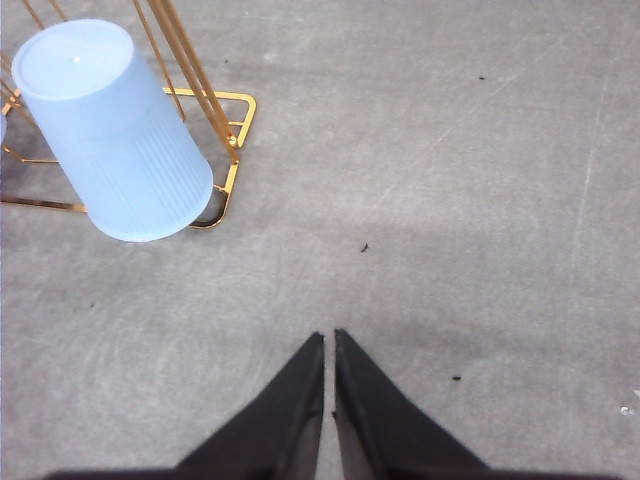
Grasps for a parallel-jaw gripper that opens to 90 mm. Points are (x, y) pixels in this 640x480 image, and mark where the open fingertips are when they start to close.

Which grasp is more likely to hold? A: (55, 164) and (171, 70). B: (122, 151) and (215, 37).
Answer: A

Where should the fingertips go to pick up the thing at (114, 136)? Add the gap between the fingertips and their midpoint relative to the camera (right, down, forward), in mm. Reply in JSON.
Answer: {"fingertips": [[30, 156], [173, 67]], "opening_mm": 85, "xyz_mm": [-116, -67, 235]}

